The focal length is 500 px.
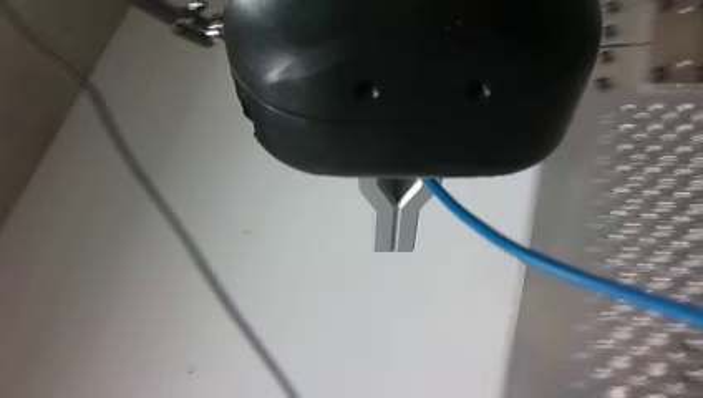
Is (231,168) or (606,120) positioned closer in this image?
(606,120)

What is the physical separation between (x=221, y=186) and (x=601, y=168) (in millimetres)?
408

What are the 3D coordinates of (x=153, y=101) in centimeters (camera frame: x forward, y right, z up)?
(75.1, -30.3, 16.8)

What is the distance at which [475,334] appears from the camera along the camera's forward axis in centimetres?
39.3

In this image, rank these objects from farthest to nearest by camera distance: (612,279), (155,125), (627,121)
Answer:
(155,125)
(627,121)
(612,279)

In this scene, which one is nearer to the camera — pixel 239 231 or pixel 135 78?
pixel 239 231

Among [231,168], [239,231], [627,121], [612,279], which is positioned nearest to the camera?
[612,279]

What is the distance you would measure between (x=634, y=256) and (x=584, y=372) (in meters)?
0.092

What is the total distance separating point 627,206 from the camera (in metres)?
0.381

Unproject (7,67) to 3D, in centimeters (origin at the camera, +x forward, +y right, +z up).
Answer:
(78.7, -54.7, 23.1)

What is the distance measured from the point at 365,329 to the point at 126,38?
0.721 m

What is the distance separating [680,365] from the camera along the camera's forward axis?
1.055 ft

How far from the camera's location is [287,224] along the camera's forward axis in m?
0.528

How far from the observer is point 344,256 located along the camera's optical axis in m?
0.481

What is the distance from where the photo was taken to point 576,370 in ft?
1.129

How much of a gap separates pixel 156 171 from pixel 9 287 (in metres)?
0.258

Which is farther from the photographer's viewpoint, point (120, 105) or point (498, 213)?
point (120, 105)

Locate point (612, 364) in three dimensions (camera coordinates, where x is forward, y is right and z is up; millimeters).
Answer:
(337, 170, -100)

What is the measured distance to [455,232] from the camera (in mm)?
442

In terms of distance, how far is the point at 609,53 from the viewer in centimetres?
44.9

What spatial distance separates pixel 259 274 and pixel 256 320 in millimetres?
49

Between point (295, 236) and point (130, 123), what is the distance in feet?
1.288

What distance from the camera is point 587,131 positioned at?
422 millimetres
